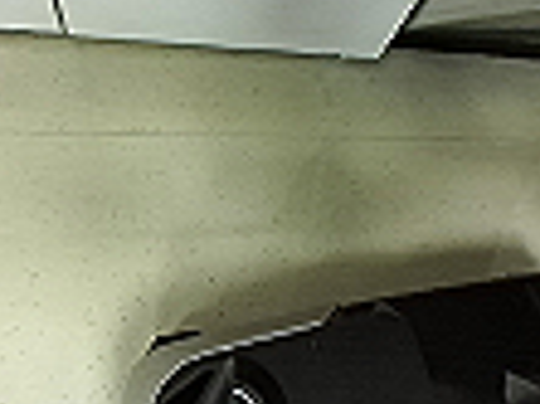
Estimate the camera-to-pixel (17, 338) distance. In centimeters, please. Approx. 58.3 cm
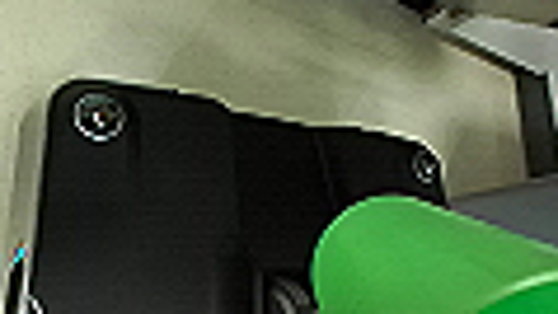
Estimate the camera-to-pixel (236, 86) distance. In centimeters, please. Approx. 94.5 cm
